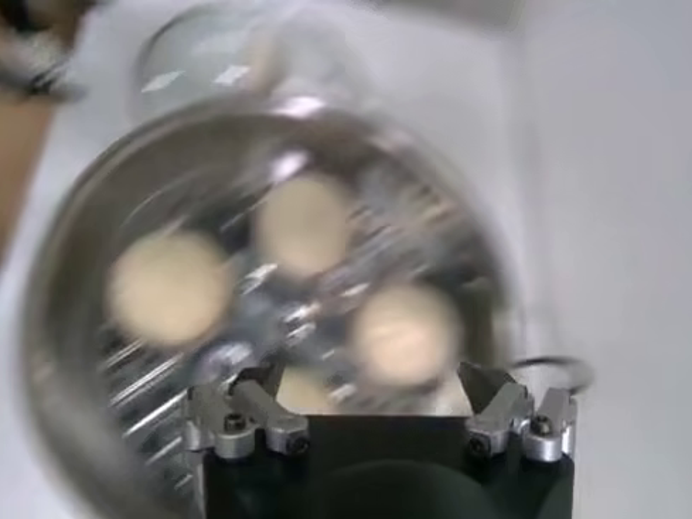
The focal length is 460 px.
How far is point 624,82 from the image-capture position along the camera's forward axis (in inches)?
19.84

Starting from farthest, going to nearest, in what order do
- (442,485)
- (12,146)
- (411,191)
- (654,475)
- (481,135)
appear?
(12,146), (481,135), (654,475), (411,191), (442,485)

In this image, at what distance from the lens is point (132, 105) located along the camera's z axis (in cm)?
54.7

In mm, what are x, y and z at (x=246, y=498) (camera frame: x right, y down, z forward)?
(-27, 65, 125)

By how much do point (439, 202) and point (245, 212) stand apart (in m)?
0.15

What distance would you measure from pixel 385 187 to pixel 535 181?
14.14 inches

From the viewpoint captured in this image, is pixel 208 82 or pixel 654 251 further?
pixel 208 82

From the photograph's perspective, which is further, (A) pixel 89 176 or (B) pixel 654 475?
(B) pixel 654 475

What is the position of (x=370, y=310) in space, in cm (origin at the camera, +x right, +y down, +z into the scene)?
(1.7, 3.7, 33.3)

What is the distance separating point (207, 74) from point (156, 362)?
0.41 m

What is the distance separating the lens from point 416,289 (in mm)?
338

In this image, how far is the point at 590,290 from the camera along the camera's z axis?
517 mm

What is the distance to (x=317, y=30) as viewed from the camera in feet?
2.15

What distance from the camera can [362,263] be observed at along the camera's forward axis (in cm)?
37.1

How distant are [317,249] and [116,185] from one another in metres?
0.14

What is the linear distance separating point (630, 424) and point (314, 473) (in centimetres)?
42.9

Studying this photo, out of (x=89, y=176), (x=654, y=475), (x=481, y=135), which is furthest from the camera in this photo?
(x=481, y=135)

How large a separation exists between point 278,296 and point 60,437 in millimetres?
158

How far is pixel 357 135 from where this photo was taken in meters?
0.34

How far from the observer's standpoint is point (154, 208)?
1.142ft

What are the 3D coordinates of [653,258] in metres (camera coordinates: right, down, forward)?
(0.294, -0.001, 0.437)

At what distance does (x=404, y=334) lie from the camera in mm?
316

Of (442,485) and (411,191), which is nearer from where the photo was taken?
(442,485)
